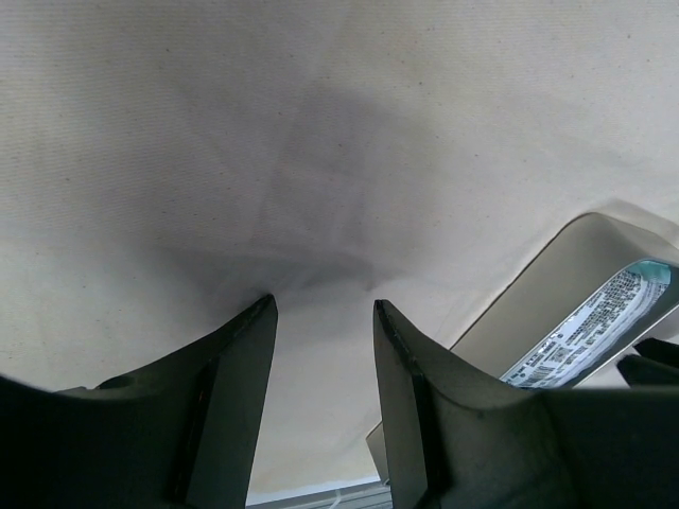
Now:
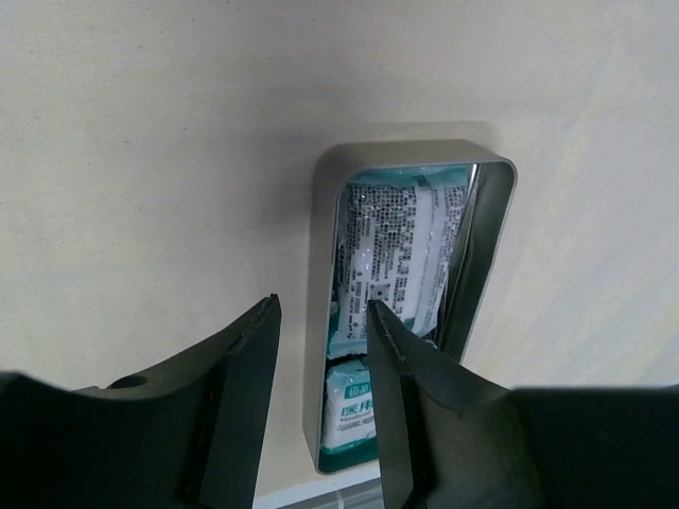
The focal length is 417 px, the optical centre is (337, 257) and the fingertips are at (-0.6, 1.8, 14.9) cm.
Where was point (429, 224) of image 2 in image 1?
[632, 310]
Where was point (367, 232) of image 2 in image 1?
[591, 304]
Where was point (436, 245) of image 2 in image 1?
[623, 327]
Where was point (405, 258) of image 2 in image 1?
[599, 332]
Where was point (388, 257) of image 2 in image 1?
[590, 328]
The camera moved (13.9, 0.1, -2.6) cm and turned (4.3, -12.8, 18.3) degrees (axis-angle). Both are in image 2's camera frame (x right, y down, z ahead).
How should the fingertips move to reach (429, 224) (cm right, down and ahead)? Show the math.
In image 1: (632, 310)
Lens distortion: small
Corrected for the turn = (632, 310) rotated by (-4.3, 12.8, -18.3) degrees = (810, 222)
Shift in x = 810 - 429 = 381 px
Pixels from centre = 810 - 337 = 473 px
Depth = (focal length * move right - pixels from centre * move ahead) / shift = (417 * 13.9 - 473 * (-2.6)) / 381 = (5796.3 - (-1229.8)) / 381 = 7026.1 / 381 = 18.4 cm
Right of the camera = (x - centre x) * depth / focal length = (429 - 337) * 18.4 / 417 = 4.1 cm
Down from the camera = (y - centre y) * depth / focal length = (224 - 257) * 18.4 / 417 = -1.5 cm
From the fingertips = (right, down, depth) - fingertips = (4.1, -1.5, 18.4) - (-0.6, 1.8, 14.9) = (4.7, -3.3, 3.5) cm
Between the fingers? no
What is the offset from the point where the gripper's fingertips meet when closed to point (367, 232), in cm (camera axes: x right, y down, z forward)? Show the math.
In image 1: (591, 304)
Lens distortion: small
Corrected for the turn = (591, 304) rotated by (-4.3, 12.8, -18.3) degrees = (750, 232)
Shift in x = 750 - 367 = 383 px
Pixels from centre = 750 - 337 = 413 px
Depth = (focal length * move right - pixels from centre * move ahead) / shift = (417 * 13.9 - 413 * (-2.6)) / 383 = (5796.3 - (-1073.8)) / 383 = 6870.1 / 383 = 17.9 cm
Right of the camera = (x - centre x) * depth / focal length = (367 - 337) * 17.9 / 417 = 1.3 cm
Down from the camera = (y - centre y) * depth / focal length = (232 - 257) * 17.9 / 417 = -1.1 cm
From the fingertips = (right, down, depth) - fingertips = (1.3, -1.1, 17.9) - (-0.6, 1.8, 14.9) = (1.9, -2.9, 3.0) cm
Between the fingers? no
